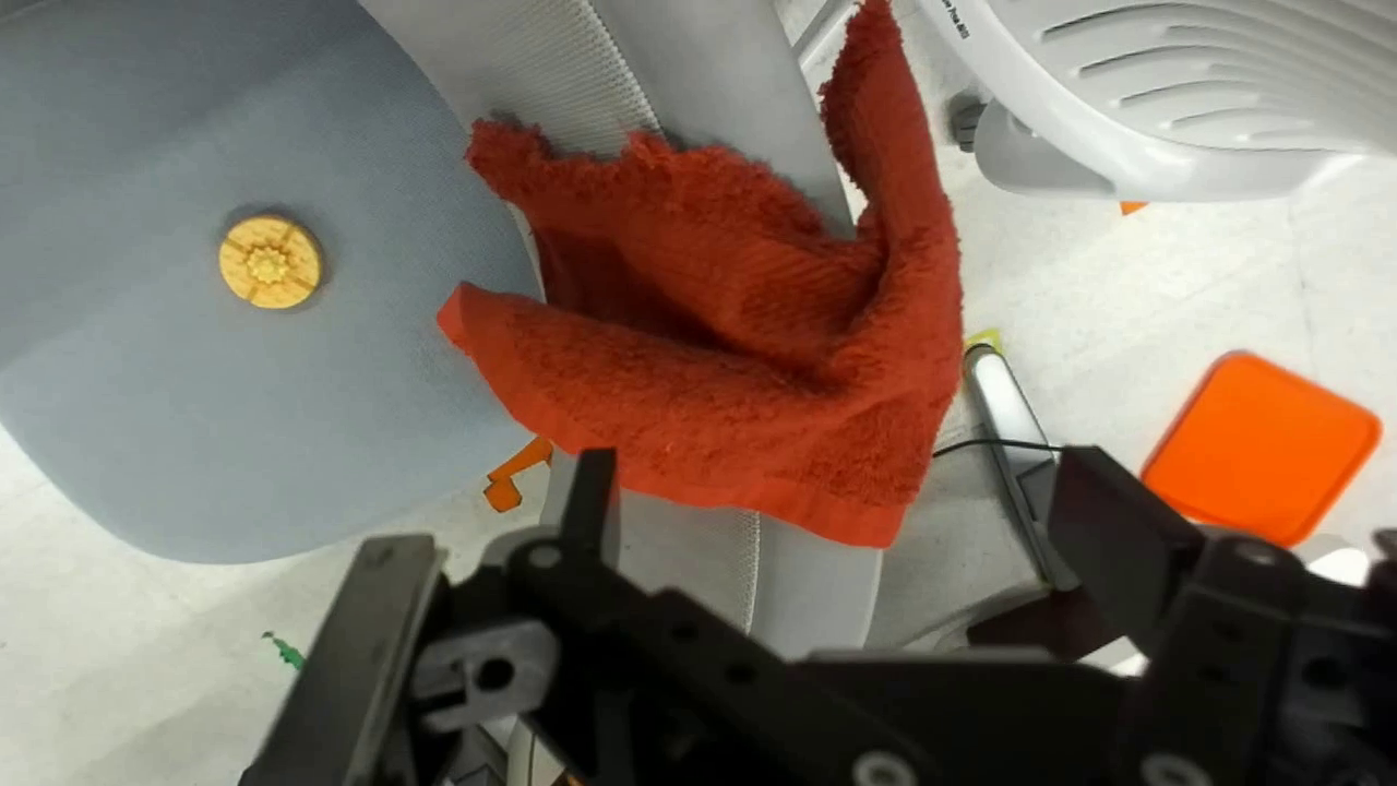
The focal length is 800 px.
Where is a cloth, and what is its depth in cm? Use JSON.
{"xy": [741, 370], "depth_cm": 25.2}
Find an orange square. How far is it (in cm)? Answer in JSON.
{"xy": [1261, 449], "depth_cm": 136.9}
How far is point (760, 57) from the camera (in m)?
0.223
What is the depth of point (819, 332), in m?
0.244
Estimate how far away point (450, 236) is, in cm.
66.9
